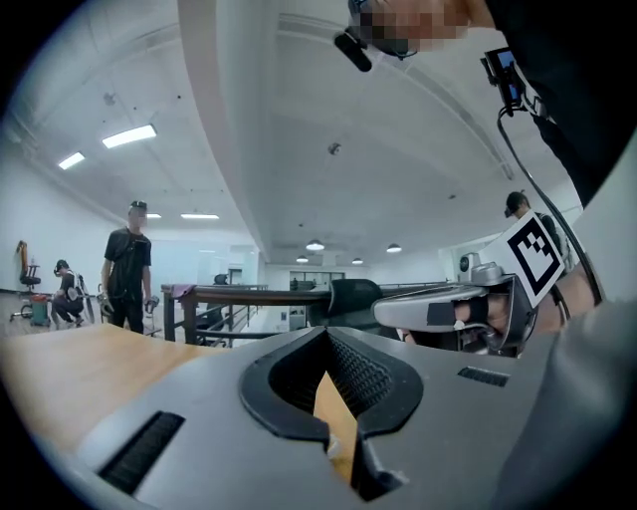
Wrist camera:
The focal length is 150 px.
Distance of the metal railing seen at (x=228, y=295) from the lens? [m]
0.69 m
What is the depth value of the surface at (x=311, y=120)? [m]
1.80 m
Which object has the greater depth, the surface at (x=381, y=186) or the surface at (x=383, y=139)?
the surface at (x=381, y=186)
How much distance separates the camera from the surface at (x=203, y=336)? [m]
0.62 m
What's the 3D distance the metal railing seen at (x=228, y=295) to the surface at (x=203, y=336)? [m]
0.28 m
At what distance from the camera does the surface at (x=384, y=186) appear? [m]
3.00 m
